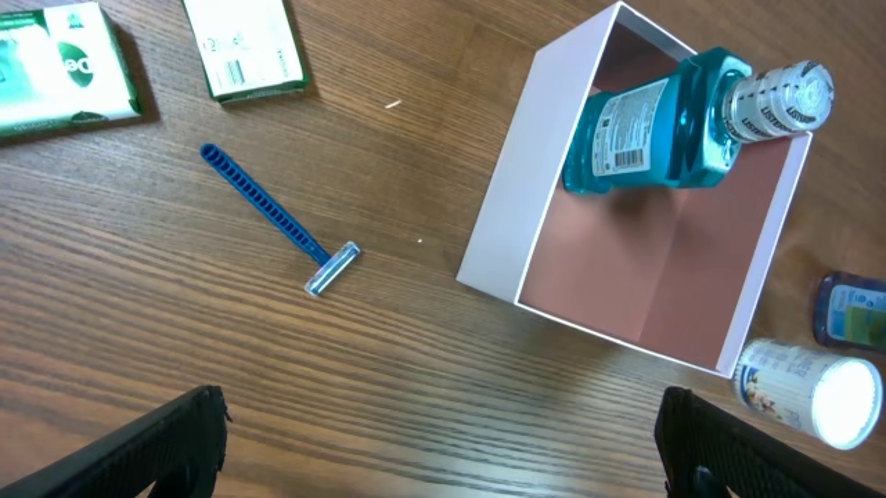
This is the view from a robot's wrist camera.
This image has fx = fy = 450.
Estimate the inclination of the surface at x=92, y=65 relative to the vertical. 88 degrees
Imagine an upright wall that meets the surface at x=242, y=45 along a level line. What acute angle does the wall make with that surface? 88 degrees
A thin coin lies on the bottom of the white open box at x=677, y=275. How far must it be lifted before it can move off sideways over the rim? 8.8 cm
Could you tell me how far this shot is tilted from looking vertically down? 19 degrees
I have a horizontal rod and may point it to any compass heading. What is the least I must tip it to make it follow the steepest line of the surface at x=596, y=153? 89 degrees
